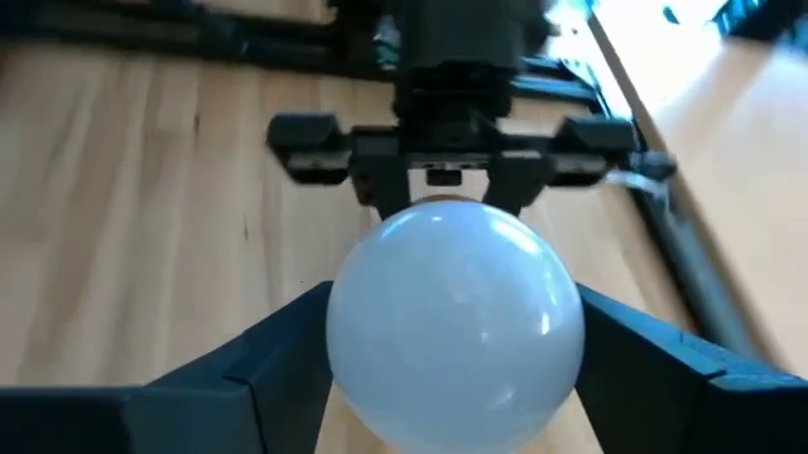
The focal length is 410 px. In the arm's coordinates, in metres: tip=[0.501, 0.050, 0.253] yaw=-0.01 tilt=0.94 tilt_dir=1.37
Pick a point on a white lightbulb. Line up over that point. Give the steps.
White lightbulb: at (455, 322)
Where the gripper would land: (450, 297)
Offset right in the picture ≈ -0.010 m
Offset up in the picture ≈ -0.017 m
Picture right, in the arm's axes = (cos(yaw), sin(yaw)) = (cos(-0.01), sin(-0.01)) = (1.000, -0.010)
Picture up, in the arm's axes = (-sin(yaw), cos(yaw)) = (0.010, 1.000)
Move = offset right * picture right + offset up * picture up = -0.010 * (1.000, -0.010) + (-0.017) * (0.010, 1.000) = (-0.010, -0.017) m
Goal = tip + move = (0.501, 0.050) + (-0.010, -0.017) = (0.491, 0.033) m
Length of the move = sqrt((-0.010)^2 + (-0.017)^2) = 0.01972 m
Lined up already (within 0.02 m)? 0.01972 < 0.02, so yes
